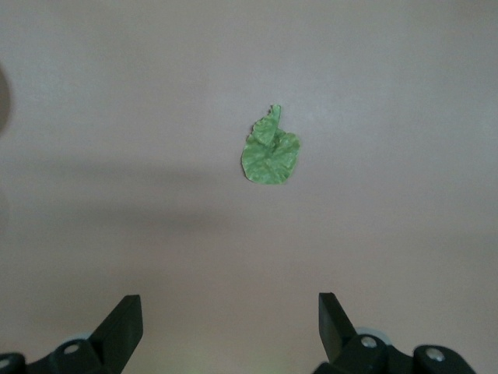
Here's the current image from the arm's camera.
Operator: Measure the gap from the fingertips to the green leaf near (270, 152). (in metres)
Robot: 0.421 metres.
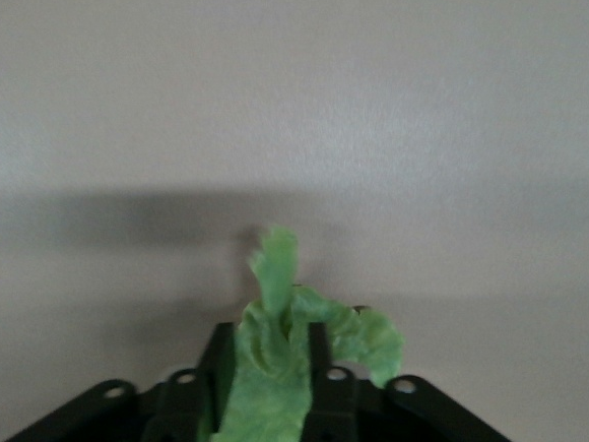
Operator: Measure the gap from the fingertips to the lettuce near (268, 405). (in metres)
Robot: 0.025 metres.
